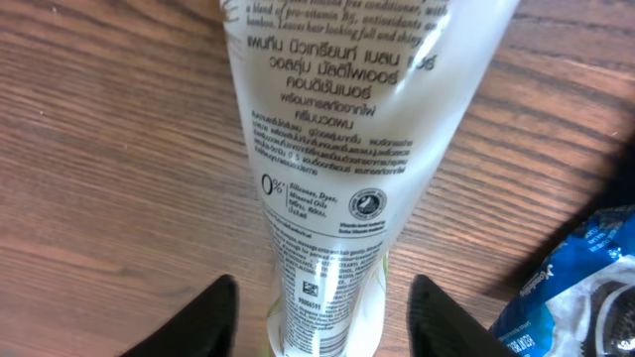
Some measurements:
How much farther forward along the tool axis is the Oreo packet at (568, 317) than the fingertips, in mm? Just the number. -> 5
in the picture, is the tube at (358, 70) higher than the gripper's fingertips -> yes
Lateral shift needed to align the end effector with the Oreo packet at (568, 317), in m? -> 0.084 to the right
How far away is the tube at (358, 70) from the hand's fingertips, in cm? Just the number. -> 6.7
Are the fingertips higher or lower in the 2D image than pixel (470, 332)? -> higher
